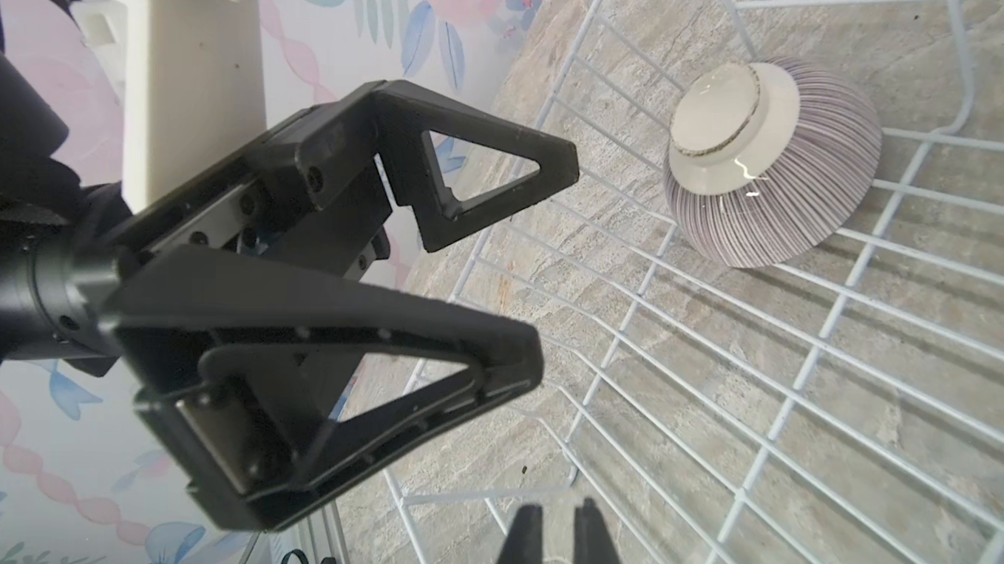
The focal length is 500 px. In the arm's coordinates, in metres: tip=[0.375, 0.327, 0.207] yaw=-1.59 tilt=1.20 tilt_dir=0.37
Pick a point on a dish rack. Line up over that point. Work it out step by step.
Dish rack: pixel (917, 537)
Spot straight below the gripper: (861, 563)
Gap right in the image ≈ 0.023 m
Gap up in the image ≈ 0.007 m
Image right, in the arm's axes = (cos(yaw), sin(yaw)) = (cos(-1.59), sin(-1.59)) = (-0.019, -1.000)
Image up, in the arm's axes = (-sin(yaw), cos(yaw)) = (1.000, -0.019)
Move = gap right * image right + gap up * image up = 0.023 * (-0.019, -1.000) + 0.007 * (1.000, -0.019) = (0.007, -0.023) m
Target = tip + move = (0.375, 0.327) + (0.007, -0.023) = (0.382, 0.304) m
Distance to move = sqrt(0.007^2 + (-0.023)^2) = 0.024 m
Lined up to begin with (within 0.02 m)? 0.024 >= 0.02, so no
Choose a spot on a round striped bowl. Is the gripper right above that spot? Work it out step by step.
Round striped bowl: pixel (754, 225)
Spot straight below the gripper: (861, 563)
Gap right in the image ≈ 0.011 m (as if seen from straight overhead; perspective puts the point's pixel left of the landing spot)
Gap up in the image ≈ 0.127 m
Image right, in the arm's axes = (cos(yaw), sin(yaw)) = (cos(-1.59), sin(-1.59)) = (-0.019, -1.000)
Image up, in the arm's axes = (-sin(yaw), cos(yaw)) = (1.000, -0.019)
Move = gap right * image right + gap up * image up = 0.011 * (-0.019, -1.000) + 0.127 * (1.000, -0.019) = (0.127, -0.013) m
Target = tip + move = (0.375, 0.327) + (0.127, -0.013) = (0.502, 0.314) m
Distance to move = sqrt(0.127^2 + (-0.013)^2) = 0.128 m
Lined up (within 0.02 m)? 0.128 >= 0.02, so no
